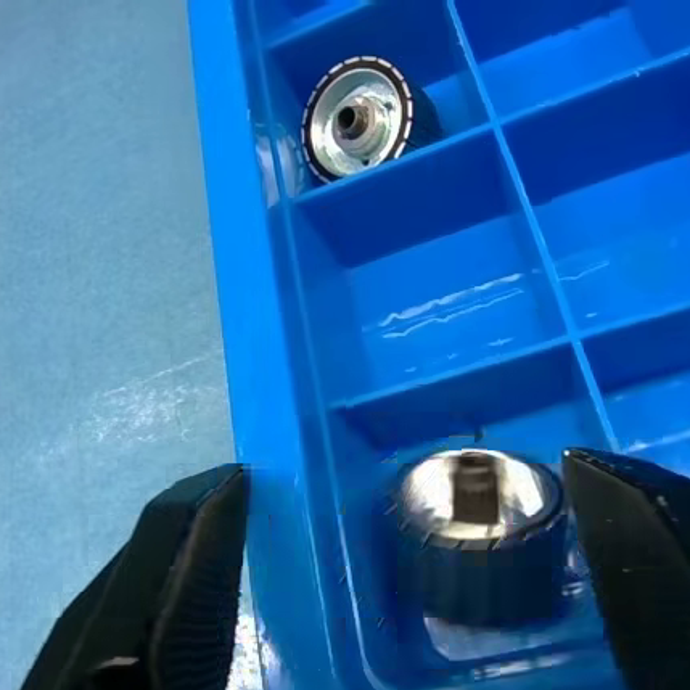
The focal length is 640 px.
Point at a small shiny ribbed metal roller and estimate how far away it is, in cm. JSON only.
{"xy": [483, 521], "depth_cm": 10.6}
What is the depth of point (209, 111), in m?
0.141
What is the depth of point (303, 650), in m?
0.095
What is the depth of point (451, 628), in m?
0.122
